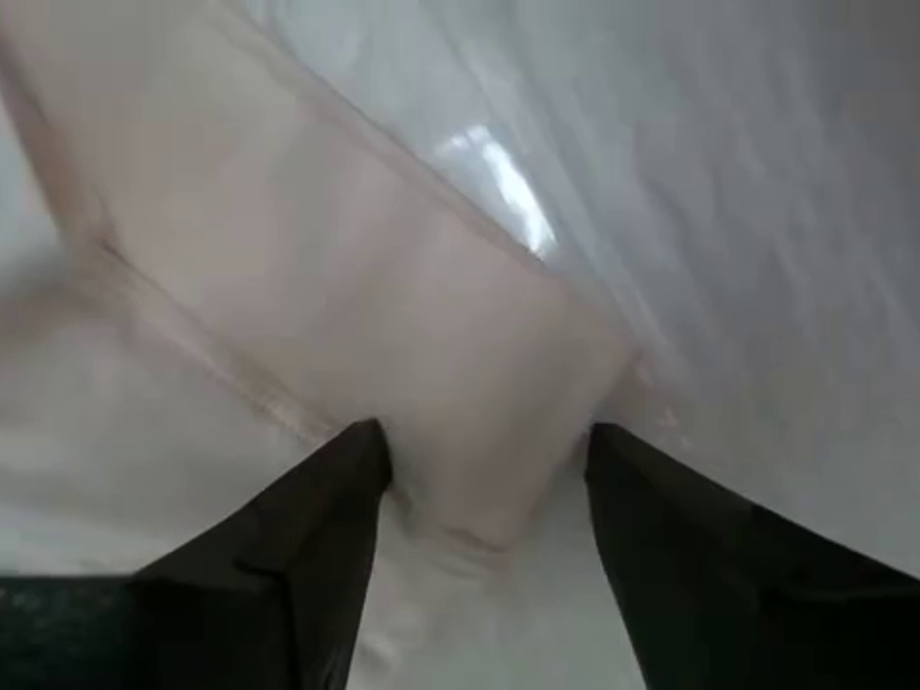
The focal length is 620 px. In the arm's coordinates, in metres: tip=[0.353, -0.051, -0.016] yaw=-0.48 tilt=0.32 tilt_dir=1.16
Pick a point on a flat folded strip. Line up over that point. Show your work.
Flat folded strip: at (466, 432)
Spot straight below the gripper: (481, 453)
Error right in the picture ≈ -0.002 m
Error up in the picture ≈ 0.004 m
Picture right, in the arm's axes = (cos(yaw), sin(yaw)) = (cos(-0.48), sin(-0.48)) = (0.887, -0.462)
Picture up, in the arm's axes = (-sin(yaw), cos(yaw)) = (0.462, 0.887)
Move = error right · picture right + error up · picture up = -0.002 · (0.887, -0.462) + 0.004 · (0.462, 0.887) = (0.000, 0.004) m
Target = tip + move = (0.353, -0.051) + (0.000, 0.004) = (0.353, -0.047) m
Length of the move = √(0.000² + 0.004²) = 0.004 m
Lined up before the move (within 0.02 m)? 0.004 < 0.02, so yes
